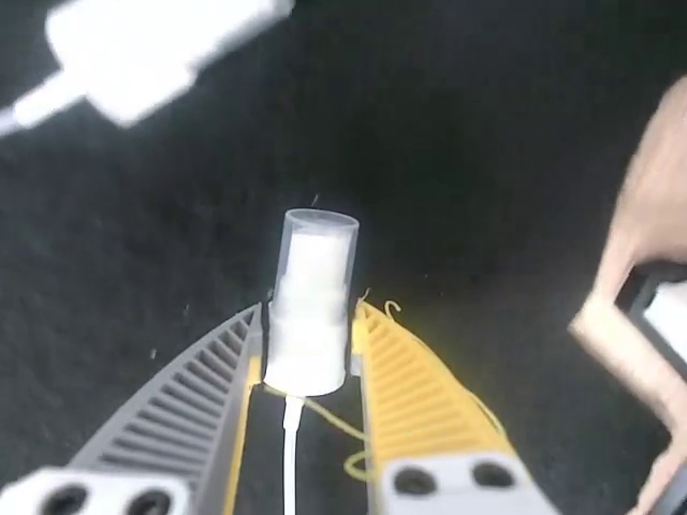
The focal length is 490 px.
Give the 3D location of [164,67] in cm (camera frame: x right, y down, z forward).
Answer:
(-4.0, -4.4, 11.7)

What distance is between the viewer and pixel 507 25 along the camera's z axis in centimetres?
11.5

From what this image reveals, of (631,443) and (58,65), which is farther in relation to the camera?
(631,443)

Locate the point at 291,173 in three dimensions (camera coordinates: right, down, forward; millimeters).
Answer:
(-10, -20, 127)

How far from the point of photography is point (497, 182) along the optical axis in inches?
5.07

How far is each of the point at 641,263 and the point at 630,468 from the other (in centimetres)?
7.7

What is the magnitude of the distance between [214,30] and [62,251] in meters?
0.07

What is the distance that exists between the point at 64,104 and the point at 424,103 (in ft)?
0.29

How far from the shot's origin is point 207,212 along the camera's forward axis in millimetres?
131

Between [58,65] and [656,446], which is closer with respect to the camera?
[58,65]

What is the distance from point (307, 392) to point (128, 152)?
3.03 inches

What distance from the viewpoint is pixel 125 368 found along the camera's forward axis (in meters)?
0.15

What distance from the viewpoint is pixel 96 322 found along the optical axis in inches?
5.70

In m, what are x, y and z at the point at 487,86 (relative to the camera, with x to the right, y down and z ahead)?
(0.038, -0.040, 0.120)

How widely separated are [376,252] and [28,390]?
0.388 ft

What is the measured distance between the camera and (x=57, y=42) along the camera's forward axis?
0.381ft

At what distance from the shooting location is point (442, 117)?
0.12m

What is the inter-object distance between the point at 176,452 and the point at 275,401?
7.0 centimetres

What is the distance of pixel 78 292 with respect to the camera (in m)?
0.14

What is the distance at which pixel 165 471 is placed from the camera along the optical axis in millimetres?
80
